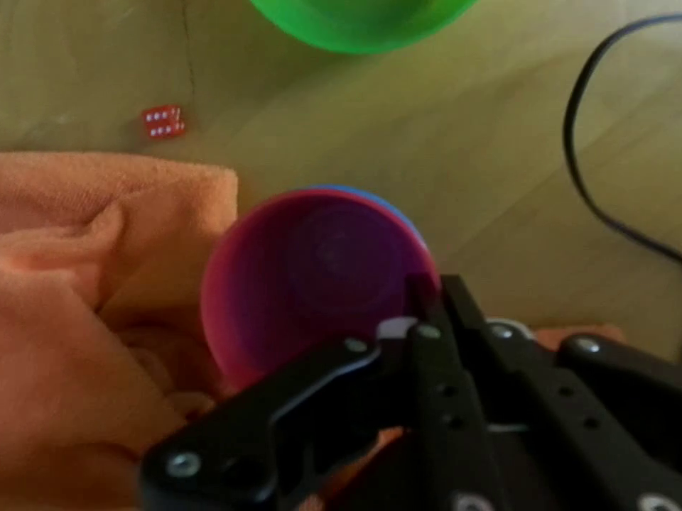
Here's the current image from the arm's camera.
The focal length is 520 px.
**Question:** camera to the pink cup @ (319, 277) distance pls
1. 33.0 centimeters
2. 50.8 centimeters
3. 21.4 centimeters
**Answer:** 3

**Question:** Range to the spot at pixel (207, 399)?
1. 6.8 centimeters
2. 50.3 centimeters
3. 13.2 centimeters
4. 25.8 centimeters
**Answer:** 4

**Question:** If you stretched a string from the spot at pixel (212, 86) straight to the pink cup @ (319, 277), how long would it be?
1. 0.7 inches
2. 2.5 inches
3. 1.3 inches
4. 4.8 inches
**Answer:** 4

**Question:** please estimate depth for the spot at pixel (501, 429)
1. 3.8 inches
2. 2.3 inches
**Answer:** 1

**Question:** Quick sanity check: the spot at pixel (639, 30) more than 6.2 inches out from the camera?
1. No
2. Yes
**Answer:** 2

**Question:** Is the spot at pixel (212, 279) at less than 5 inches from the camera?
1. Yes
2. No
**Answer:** 2

